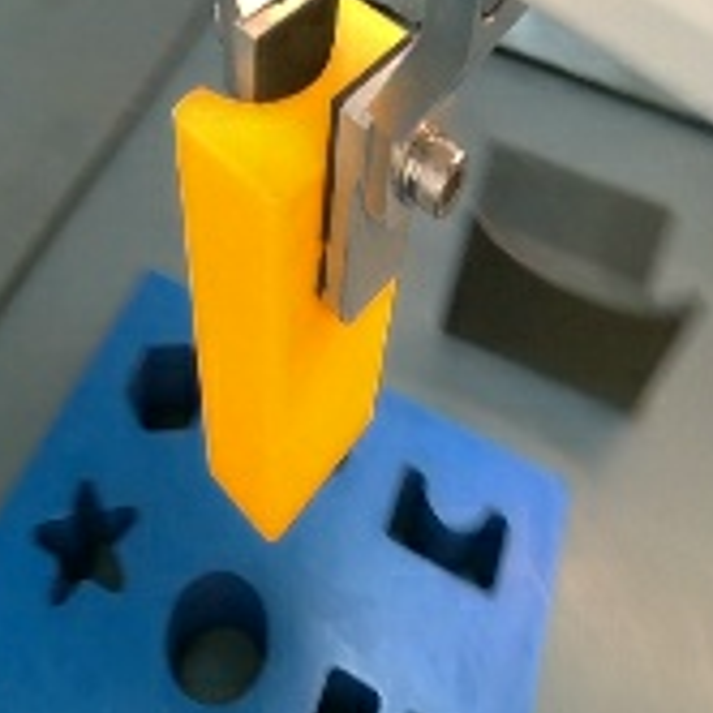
Figure out the depth difference between pixel [676, 126] and the closer pixel [319, 319]
Measure in centimeters.
38.5

Estimate the true distance between pixel [281, 577] and pixel [319, 319]. Measure in centimeters.
14.8

Of pixel [547, 543] and pixel [350, 246], is the latter farther from the camera? (Y/N)
N

